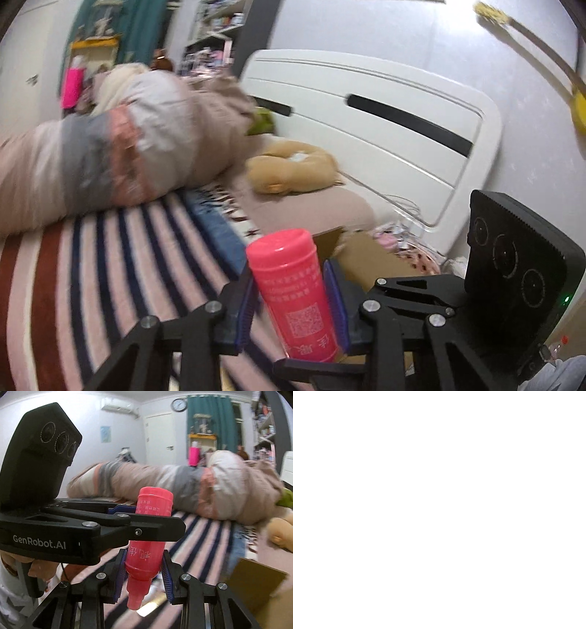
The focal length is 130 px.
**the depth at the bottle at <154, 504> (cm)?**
Roughly 10.0 cm.

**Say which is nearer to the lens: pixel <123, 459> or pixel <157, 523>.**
Pixel <157, 523>.

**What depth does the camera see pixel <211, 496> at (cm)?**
Roughly 57.8 cm.

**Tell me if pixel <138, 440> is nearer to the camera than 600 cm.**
Yep.

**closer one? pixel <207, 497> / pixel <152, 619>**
Pixel <152, 619>.

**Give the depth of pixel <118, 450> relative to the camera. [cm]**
Roughly 269.5 cm.

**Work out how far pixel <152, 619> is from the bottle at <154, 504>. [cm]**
Roughly 28.0 cm.

